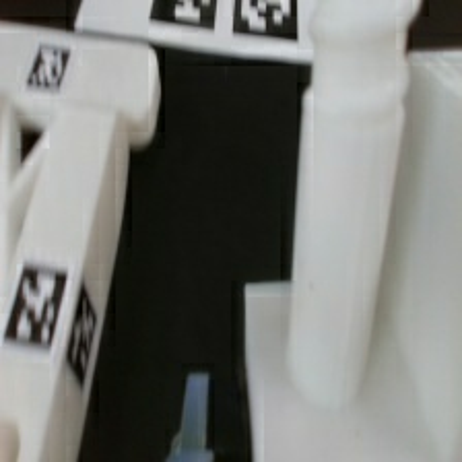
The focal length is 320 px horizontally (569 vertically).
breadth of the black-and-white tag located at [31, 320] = 1.9 cm
